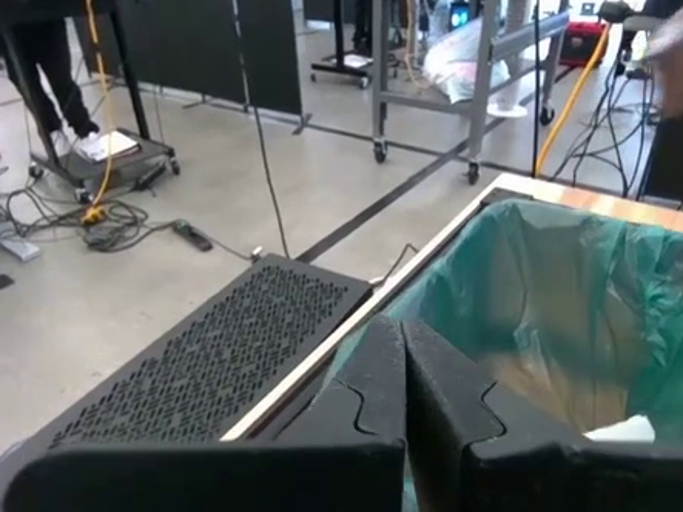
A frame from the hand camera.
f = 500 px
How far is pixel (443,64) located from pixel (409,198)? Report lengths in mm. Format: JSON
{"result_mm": 750}

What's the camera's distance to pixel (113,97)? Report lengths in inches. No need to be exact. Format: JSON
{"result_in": 132}

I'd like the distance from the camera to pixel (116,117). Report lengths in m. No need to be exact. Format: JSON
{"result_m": 3.26}

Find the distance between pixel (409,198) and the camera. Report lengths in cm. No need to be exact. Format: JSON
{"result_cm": 255}

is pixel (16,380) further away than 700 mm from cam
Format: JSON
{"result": true}

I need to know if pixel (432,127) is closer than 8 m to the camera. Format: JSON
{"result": true}

